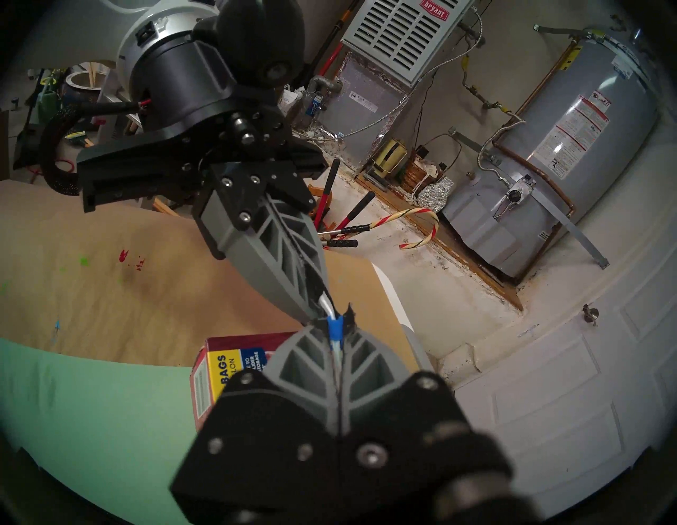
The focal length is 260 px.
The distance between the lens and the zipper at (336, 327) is 121 millimeters.
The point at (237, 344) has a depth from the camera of 145 millimeters.
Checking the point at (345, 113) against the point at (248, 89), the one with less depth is the point at (248, 89).
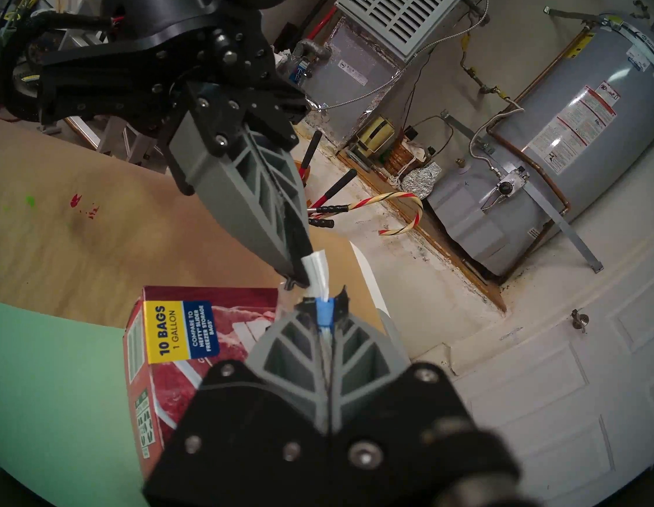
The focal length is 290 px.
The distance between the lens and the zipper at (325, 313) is 116 millimeters.
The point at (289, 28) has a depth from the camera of 1262 millimeters.
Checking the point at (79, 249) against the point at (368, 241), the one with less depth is the point at (79, 249).
